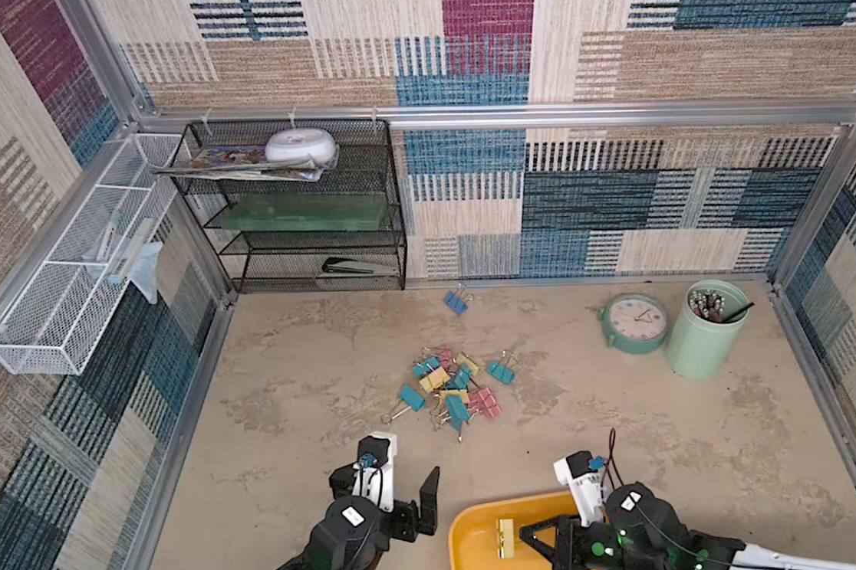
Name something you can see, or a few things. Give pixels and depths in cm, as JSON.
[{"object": "pens in cup", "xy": [712, 306], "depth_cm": 95.1}, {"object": "mint green alarm clock", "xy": [630, 323], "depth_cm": 112.5}, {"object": "magazines on shelf top", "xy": [241, 161], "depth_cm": 93.3}, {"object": "black mesh desk shelf", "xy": [309, 204], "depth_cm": 109.1}, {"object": "mint green pen cup", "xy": [701, 341], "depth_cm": 99.0}, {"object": "white round tape dispenser", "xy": [293, 147], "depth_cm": 91.3}]
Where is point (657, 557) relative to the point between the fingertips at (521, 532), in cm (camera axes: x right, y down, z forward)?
13.7, -2.7, -16.2
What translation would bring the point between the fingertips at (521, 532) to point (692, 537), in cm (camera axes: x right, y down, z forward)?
18.7, -3.6, -12.8
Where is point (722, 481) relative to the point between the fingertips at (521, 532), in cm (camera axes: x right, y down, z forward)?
33.8, -3.1, 15.5
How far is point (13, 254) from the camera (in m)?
0.713
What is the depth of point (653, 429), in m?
1.003
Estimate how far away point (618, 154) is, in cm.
104.9
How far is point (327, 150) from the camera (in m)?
0.901
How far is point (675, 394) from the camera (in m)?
1.061
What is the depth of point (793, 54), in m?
0.906
